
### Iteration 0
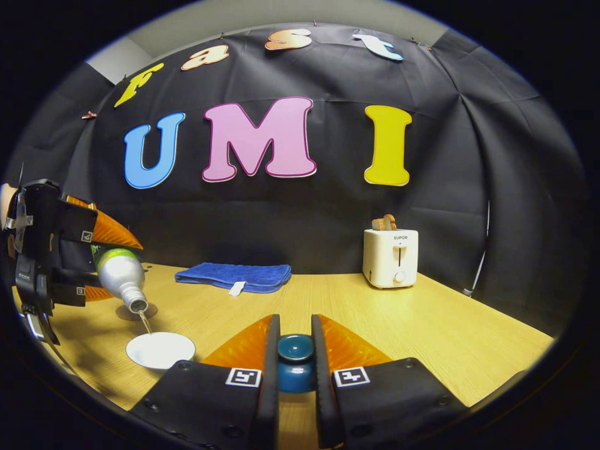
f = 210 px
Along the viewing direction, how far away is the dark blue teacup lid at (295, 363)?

3.3 inches


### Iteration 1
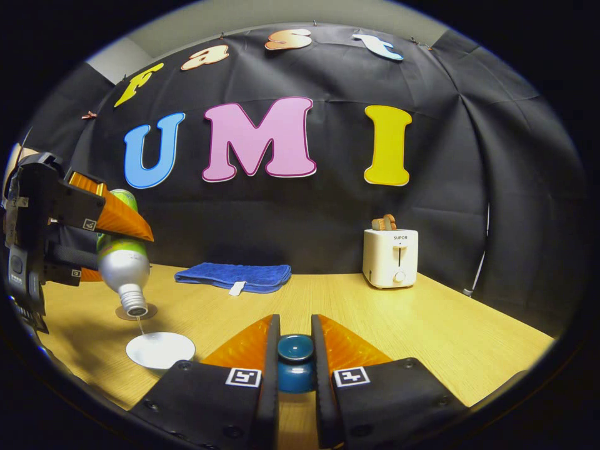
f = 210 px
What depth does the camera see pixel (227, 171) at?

23.3 inches

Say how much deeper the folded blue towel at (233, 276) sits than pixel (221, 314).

9.0 inches

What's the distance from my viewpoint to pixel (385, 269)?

18.0 inches

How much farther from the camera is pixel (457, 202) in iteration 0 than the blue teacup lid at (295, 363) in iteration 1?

17.2 inches

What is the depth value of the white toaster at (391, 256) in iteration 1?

17.8 inches

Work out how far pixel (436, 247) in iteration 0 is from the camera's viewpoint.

22.3 inches

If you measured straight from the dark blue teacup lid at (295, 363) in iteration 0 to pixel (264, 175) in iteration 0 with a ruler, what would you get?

23.2 inches

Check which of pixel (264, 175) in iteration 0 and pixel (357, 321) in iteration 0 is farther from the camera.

pixel (264, 175) in iteration 0

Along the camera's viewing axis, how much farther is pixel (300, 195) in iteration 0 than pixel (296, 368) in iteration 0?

21.3 inches

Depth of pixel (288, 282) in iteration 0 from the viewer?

23.8 inches

